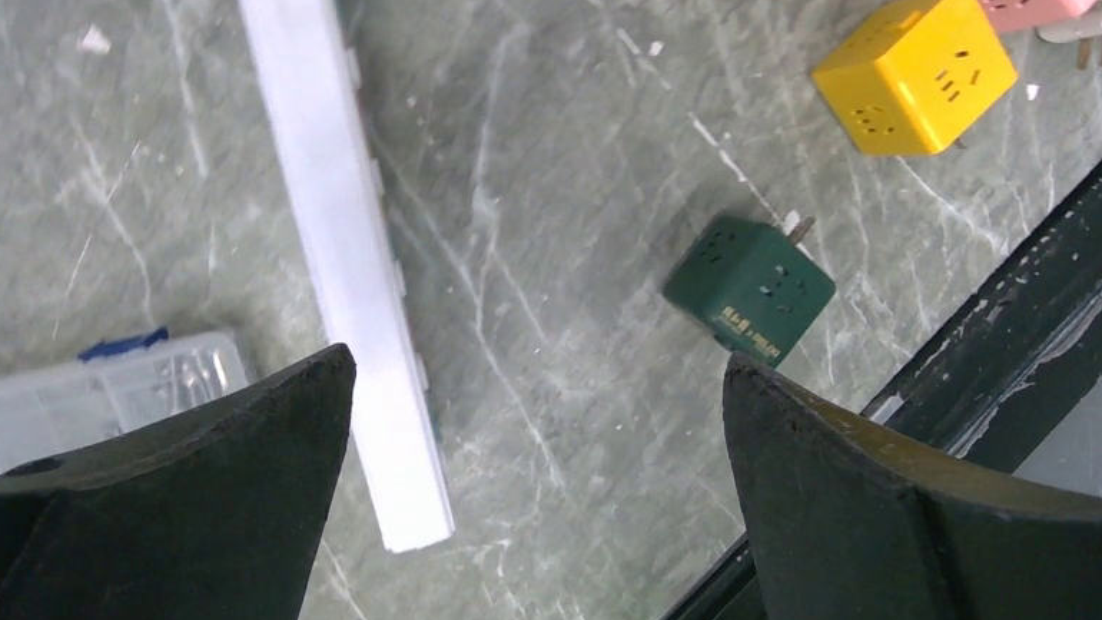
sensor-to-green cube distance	29.6cm
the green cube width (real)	7.1cm
